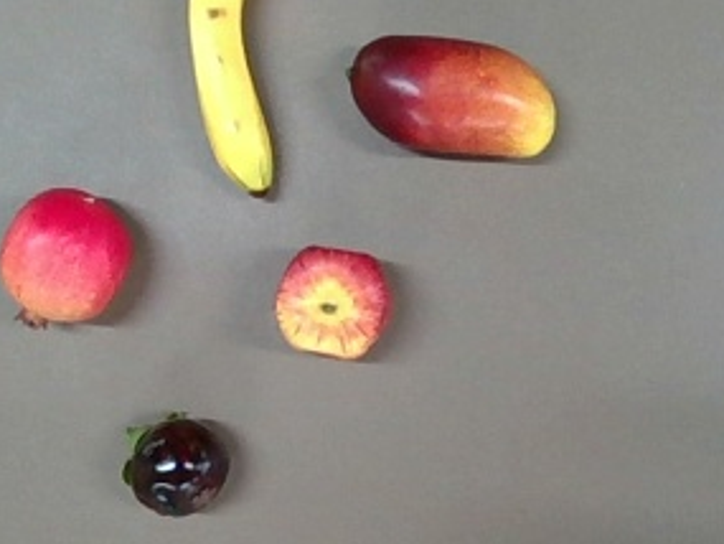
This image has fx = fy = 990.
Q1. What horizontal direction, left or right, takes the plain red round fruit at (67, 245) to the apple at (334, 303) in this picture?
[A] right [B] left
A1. A

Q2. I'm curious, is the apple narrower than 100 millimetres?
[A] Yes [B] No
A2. A

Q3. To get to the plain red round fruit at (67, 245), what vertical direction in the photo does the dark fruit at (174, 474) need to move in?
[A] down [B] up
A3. B

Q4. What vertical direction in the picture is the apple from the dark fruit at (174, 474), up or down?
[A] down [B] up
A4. B

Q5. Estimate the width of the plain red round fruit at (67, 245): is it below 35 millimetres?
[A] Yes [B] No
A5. B

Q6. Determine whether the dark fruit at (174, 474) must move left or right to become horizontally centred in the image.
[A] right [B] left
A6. A

